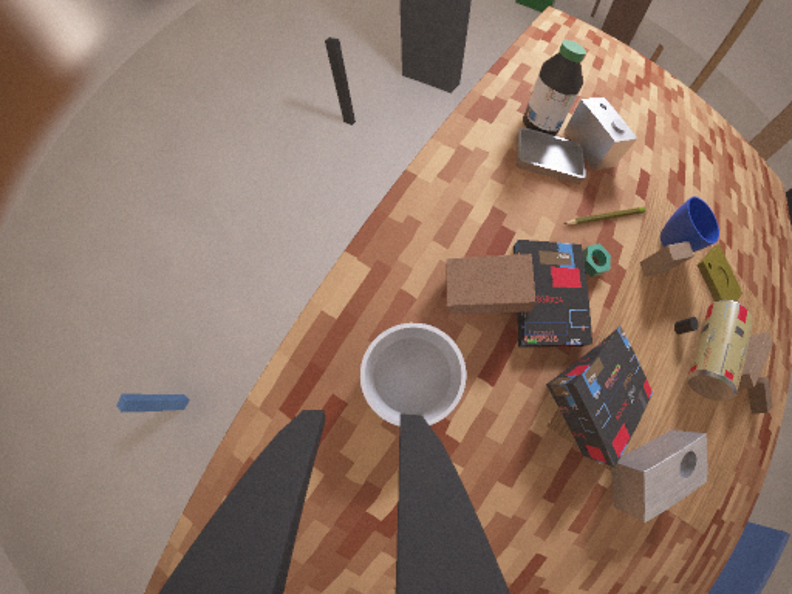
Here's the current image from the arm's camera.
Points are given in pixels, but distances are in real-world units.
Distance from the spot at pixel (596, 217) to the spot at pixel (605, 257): 5.7 cm
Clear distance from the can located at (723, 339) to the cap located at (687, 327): 1.8 cm
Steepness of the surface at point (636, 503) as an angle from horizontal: 89 degrees
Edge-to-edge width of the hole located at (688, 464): 3.0 cm
